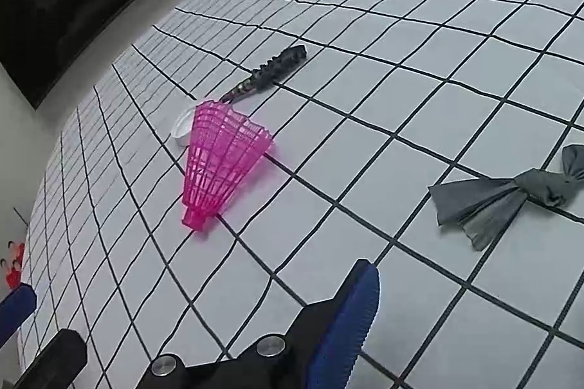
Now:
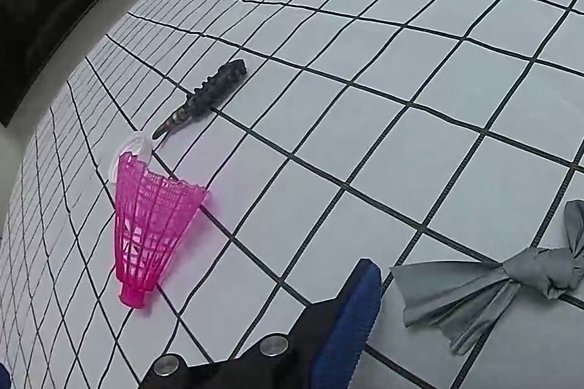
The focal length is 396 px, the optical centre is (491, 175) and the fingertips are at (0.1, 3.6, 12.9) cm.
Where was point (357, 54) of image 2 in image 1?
[403, 45]
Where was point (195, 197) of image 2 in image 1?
[263, 142]
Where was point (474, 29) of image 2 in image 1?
[498, 29]
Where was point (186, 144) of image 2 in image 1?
[251, 108]
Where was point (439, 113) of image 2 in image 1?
[469, 87]
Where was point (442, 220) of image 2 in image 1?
[468, 158]
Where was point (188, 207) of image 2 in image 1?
[258, 148]
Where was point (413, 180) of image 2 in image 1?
[448, 131]
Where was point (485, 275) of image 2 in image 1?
[501, 186]
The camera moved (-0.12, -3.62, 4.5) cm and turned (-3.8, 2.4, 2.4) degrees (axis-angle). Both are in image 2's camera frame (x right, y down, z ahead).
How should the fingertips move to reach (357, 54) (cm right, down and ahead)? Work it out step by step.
Match in image 1: (403, 45)
Lens distortion: large, but it mostly cancels out here
With the camera's turn undone = (403, 45) rotated by (3.8, -2.4, -2.4) degrees = (377, 18)
Disparity in y = 18 − 54 = -36 px
Pixels from centre = 18 − 175 = -157 px
Depth = (focal length × move down − pixels from centre × move ahead) / disparity = (396 × (-3.62) − (-157) × 4.5) / (-36) = (-1433.52 − (-706.5)) / (-36) = -727.02 / (-36) = 20.2 cm
Right of the camera ≈ -7.3 cm
Down from the camera ≈ -6.6 cm
From the fingertips = (right, down, depth) − fingertips = (-7.3, -6.6, 20.2) − (0.1, 3.6, 12.9) = (-7.4, -10.2, 7.3) cm
If I closed now, would that point be between the fingertips? no
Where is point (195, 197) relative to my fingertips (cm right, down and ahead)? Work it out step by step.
Match in image 1: (263, 142)
Lens distortion: too large to triangulate
Depth ≈ 15.2 cm
Right of the camera ≈ -14.3 cm
Down from the camera ≈ 1.1 cm
From the fingertips = (right, down, depth) − fingertips = (-14.3, 1.1, 15.2) − (0.1, 3.6, 12.9) = (-14.4, -2.5, 2.3) cm
If I closed now, would that point be between the fingertips? no
